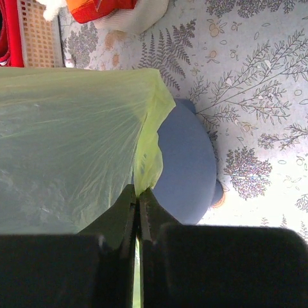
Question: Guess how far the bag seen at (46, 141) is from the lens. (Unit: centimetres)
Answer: 15 cm.

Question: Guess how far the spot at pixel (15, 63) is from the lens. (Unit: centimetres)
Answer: 50 cm.

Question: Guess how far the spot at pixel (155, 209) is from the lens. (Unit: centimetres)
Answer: 10 cm.

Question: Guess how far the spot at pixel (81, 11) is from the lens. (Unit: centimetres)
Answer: 41 cm.

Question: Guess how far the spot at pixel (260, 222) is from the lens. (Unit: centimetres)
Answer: 30 cm.

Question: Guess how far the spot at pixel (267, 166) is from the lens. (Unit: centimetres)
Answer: 28 cm.

